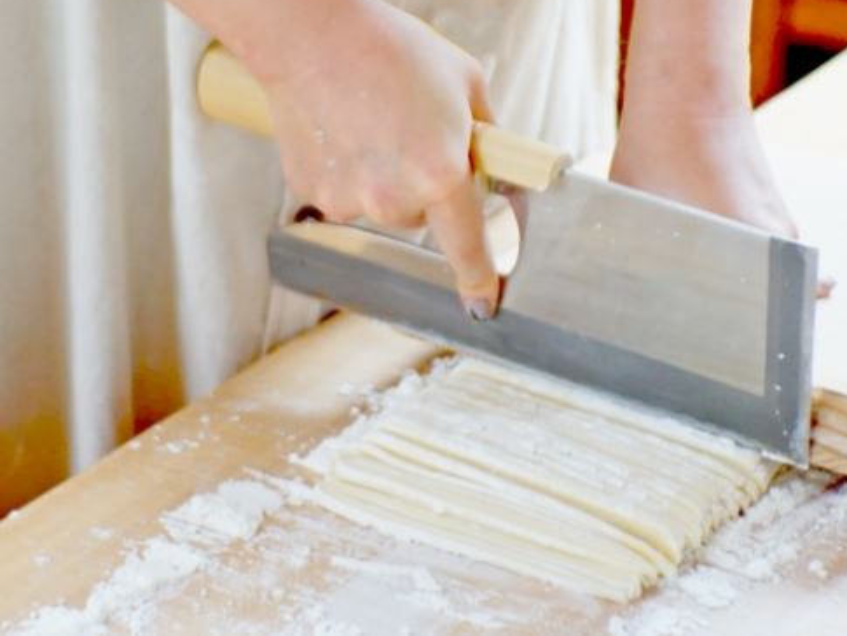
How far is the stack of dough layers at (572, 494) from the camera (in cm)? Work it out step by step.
Edge pixels: (317, 488), (774, 471)
True size across the line of sight ~ 21.0 cm
Size in the image = sqrt((774 - 317)**2 + (488 - 471)**2) = 457 px
Focal length ~ 3120 px
Distance = focal length * true size / size in the image = 3120 * 21.0 / 457 = 143.4 cm
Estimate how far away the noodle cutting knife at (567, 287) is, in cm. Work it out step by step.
Edge pixels: (198, 94), (816, 311)
True size across the line of sight ~ 29.3 cm
Size in the image = sqrt((816 - 198)**2 + (311 - 94)**2) = 655 px
Distance = focal length * true size / size in the image = 3120 * 29.3 / 655 = 139.6 cm
